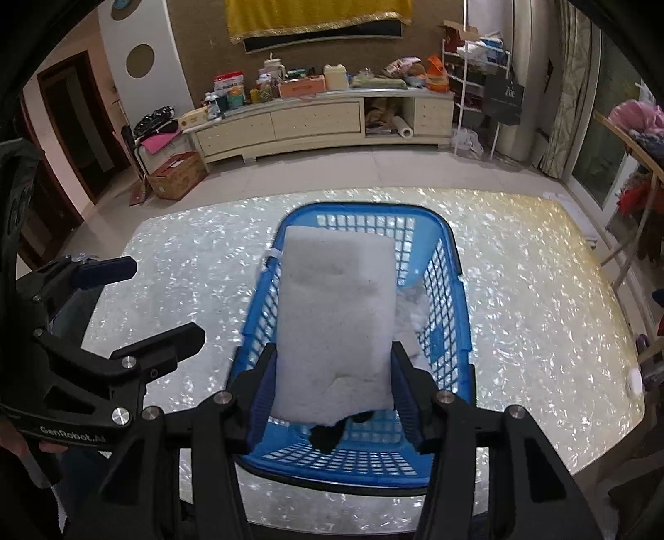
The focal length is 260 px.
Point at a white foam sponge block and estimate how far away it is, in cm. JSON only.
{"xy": [336, 320], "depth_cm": 11.3}
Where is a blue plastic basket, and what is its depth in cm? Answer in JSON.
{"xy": [450, 299], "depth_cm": 20.6}
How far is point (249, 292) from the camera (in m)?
0.378
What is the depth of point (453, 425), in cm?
6.0
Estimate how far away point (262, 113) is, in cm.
124.8
